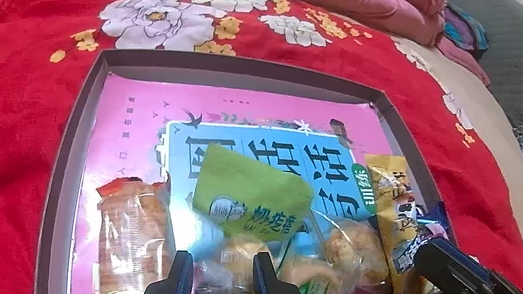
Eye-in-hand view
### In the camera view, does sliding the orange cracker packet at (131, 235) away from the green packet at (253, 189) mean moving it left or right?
Left

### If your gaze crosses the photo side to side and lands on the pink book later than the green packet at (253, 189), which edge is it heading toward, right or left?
Left

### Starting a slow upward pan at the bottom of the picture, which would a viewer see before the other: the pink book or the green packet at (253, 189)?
The green packet

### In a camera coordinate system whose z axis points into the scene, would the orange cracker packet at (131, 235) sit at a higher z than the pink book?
No

